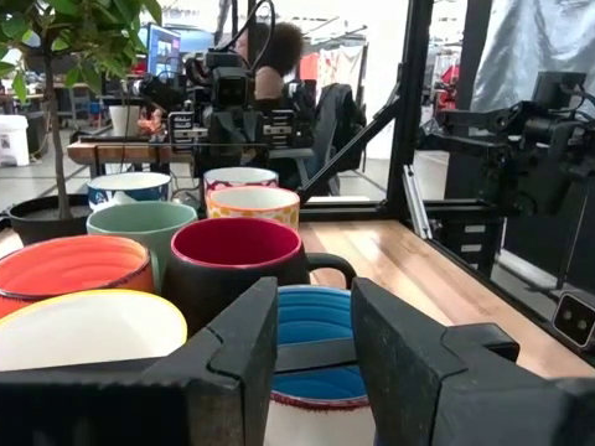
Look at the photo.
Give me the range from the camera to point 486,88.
Looks like 283.4 centimetres.

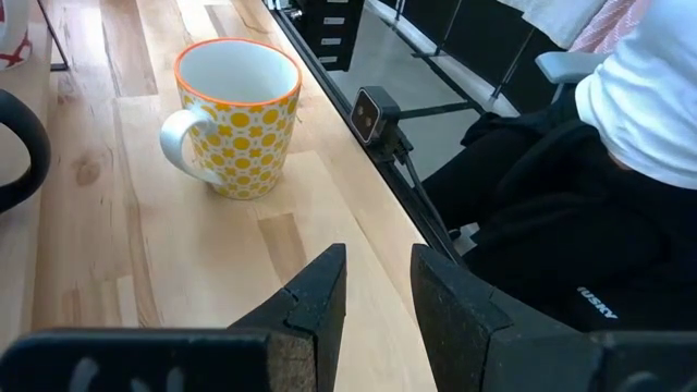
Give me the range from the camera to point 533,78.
Looks like 197.5 centimetres.

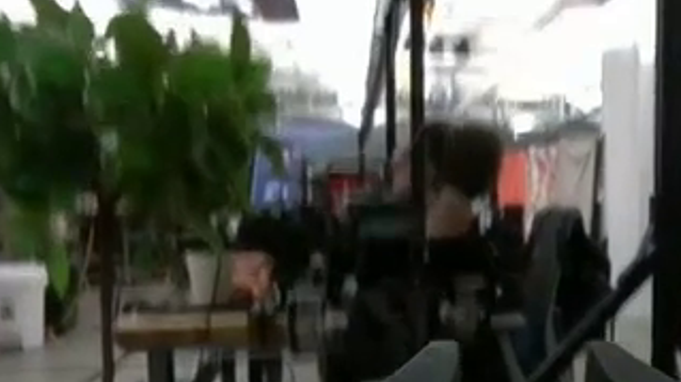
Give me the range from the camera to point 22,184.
Looks like 48.0 centimetres.

